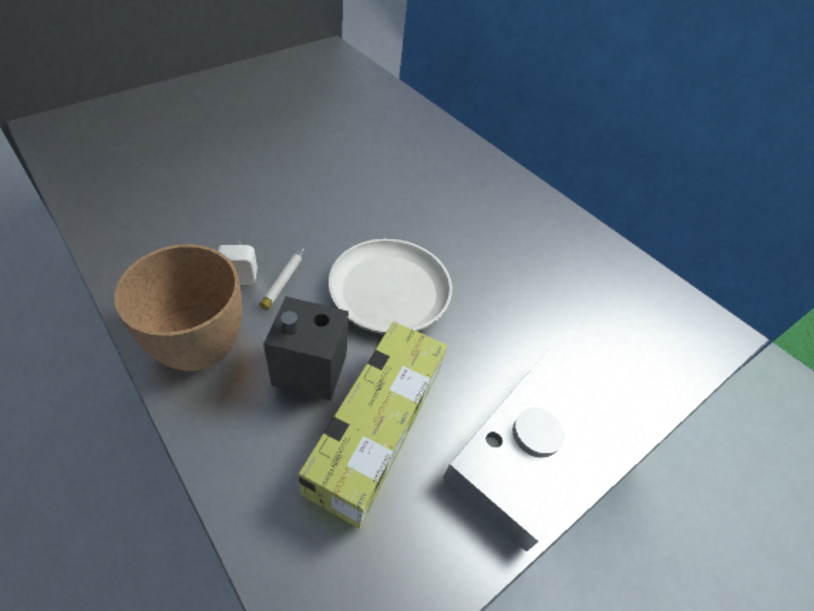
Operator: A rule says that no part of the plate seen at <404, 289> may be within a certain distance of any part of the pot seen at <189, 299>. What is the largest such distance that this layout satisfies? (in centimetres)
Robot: 9.8
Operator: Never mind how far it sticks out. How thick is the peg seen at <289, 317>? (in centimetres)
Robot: 1.4
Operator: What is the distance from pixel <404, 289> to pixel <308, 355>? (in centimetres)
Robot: 18.3
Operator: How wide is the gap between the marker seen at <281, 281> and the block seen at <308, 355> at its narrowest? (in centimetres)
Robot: 4.7
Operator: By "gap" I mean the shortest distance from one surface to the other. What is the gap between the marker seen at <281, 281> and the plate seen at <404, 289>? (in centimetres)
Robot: 4.4
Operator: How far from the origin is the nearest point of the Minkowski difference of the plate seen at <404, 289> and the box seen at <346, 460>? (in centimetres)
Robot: 0.9
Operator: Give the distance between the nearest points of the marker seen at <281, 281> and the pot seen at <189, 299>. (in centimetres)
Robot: 2.9
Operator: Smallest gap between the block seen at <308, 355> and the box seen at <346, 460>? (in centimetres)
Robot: 2.3
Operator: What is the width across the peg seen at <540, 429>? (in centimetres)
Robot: 4.3
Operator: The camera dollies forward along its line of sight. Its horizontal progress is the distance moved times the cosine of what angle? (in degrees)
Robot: 51
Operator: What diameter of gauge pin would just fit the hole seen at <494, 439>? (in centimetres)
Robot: 1.5
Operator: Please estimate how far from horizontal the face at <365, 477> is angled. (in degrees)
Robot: 0
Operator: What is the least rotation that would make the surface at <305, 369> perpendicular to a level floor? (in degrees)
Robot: 0
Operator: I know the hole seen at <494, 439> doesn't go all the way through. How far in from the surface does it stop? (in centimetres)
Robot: 1.1
